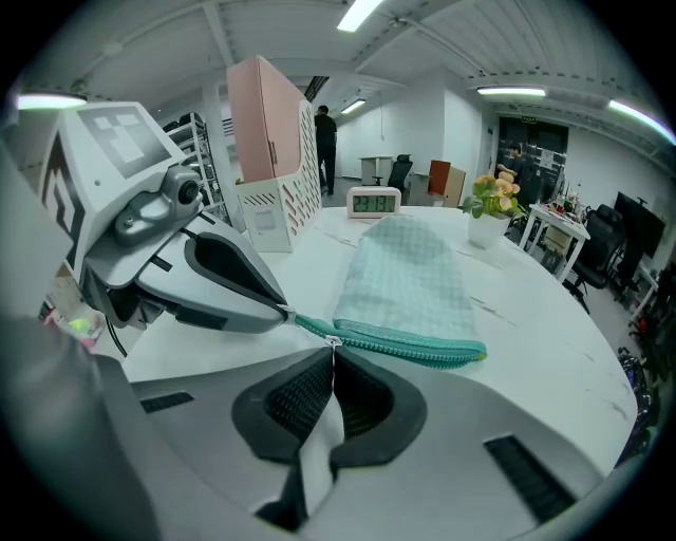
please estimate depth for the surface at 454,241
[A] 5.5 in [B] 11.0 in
B
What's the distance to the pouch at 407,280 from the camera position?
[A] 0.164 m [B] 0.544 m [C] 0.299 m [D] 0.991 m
A
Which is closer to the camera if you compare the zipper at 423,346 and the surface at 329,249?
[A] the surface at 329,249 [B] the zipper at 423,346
B
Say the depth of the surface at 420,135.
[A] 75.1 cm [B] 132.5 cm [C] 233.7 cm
C
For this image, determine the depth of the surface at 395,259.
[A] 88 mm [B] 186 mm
B
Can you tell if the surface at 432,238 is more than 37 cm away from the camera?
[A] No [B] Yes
A
